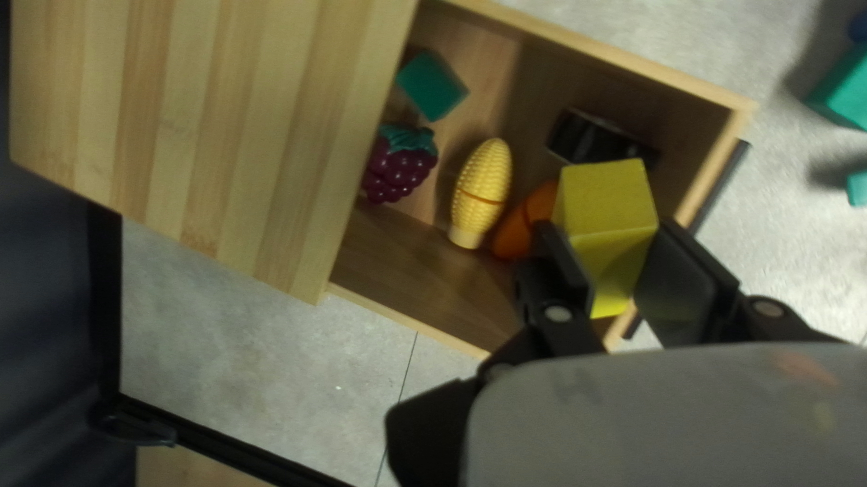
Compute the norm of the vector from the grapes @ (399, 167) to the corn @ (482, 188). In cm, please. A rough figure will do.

6 centimeters.

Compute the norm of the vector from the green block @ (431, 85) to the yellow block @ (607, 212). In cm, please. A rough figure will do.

18 centimeters.

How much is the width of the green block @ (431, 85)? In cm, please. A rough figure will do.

4 centimeters.

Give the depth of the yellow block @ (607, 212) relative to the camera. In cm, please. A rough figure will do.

15 centimeters.

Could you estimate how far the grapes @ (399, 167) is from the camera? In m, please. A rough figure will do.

0.33 meters.

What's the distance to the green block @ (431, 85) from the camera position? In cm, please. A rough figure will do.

30 centimeters.

